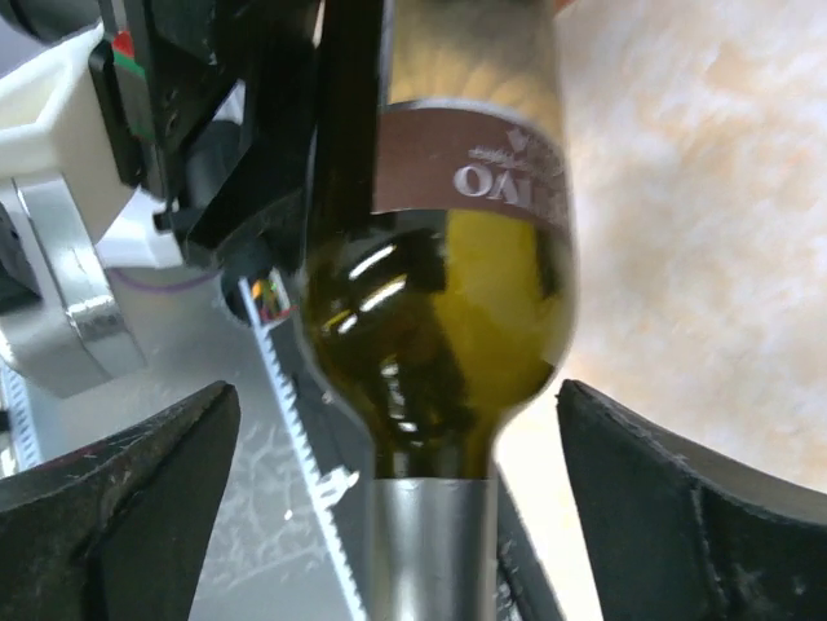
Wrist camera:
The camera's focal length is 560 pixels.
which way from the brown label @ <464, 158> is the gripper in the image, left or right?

left

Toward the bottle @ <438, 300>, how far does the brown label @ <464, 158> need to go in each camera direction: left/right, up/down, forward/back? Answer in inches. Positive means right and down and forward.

(-0.2, +1.3, -0.2)

